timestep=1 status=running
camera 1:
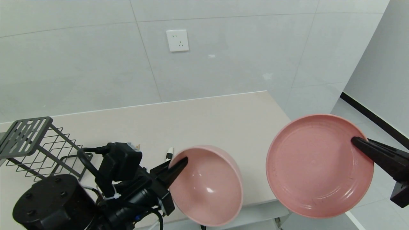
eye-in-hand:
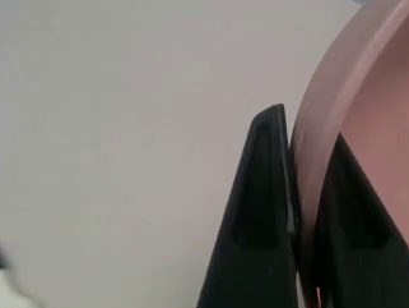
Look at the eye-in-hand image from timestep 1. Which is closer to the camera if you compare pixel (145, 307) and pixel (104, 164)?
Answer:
pixel (145, 307)
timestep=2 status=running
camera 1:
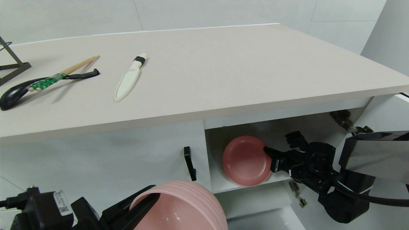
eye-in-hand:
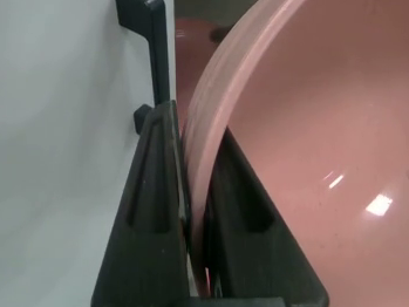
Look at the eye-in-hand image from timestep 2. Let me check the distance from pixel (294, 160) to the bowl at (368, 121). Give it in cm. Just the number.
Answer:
3.2
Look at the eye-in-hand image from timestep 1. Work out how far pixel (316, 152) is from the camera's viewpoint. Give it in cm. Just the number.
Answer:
8.1
